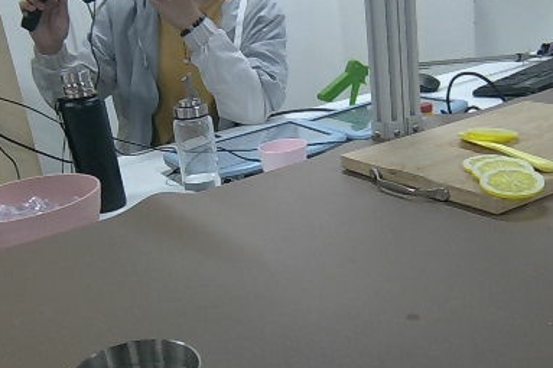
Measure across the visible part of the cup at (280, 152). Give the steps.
Actual size ≈ 7.0 cm
Endpoints: (261, 158), (305, 146)
Size in pixels = sqrt((305 - 261)^2 + (158 - 146)^2) = 46 px
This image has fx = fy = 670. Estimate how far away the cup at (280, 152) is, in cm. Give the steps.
Distance from the camera = focal length * actual size / size in pixels = 670 * 7.0 / 46 = 102.0 cm
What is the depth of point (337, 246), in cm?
59.5
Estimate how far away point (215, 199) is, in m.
0.756
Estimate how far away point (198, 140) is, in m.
1.004
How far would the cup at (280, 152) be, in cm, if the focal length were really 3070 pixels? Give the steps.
Distance from the camera = focal length * actual size / size in pixels = 3070 * 7.0 / 46 = 467.2 cm
